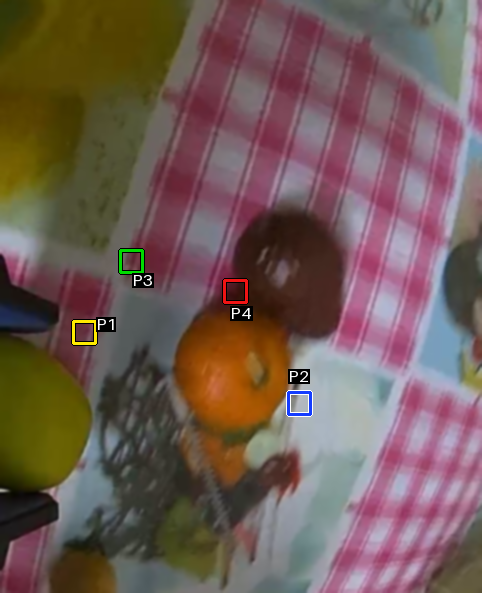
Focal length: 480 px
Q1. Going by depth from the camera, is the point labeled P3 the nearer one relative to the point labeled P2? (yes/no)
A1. yes

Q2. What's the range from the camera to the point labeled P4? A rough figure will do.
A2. 16 centimeters

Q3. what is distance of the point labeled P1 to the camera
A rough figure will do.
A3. 14 centimeters

